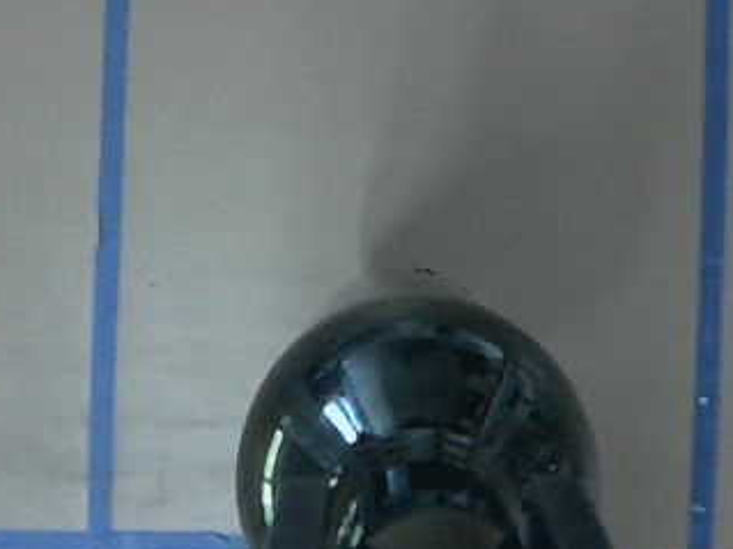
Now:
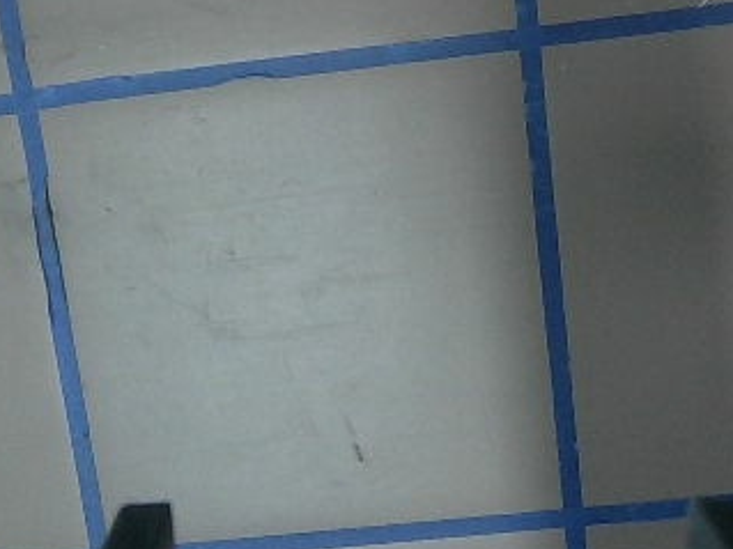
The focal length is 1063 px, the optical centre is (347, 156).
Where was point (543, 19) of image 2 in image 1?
[718, 548]
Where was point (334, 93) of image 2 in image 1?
out of view
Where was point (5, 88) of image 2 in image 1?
[79, 525]
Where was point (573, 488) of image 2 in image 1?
out of view
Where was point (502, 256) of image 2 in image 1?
out of view
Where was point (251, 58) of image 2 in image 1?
hidden
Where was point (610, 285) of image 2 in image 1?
out of view
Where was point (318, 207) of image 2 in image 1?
out of view
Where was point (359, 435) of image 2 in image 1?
out of view
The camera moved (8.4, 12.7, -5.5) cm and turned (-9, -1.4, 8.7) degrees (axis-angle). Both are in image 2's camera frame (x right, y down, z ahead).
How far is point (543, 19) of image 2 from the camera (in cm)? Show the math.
Match in image 1: (718, 548)
Lens distortion: small
Without the rotation = (718, 548) rotated by (9, 1.4, -8.7) degrees = (773, 311)
Parallax in y = 311 - 19 = 292 px
Pixels from centre = 311 - 156 = 155 px
Depth = (focal length * move down - pixels from centre * move ahead) / parallax = (1063 * 12.7 - 155 * (-5.5)) / 292 = (13500.1 - (-852.5)) / 292 = 14352.6 / 292 = 49.2 cm
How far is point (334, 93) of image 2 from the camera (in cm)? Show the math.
Match in image 1: out of view, so can't triangulate
Depth ≈ 50.0 cm
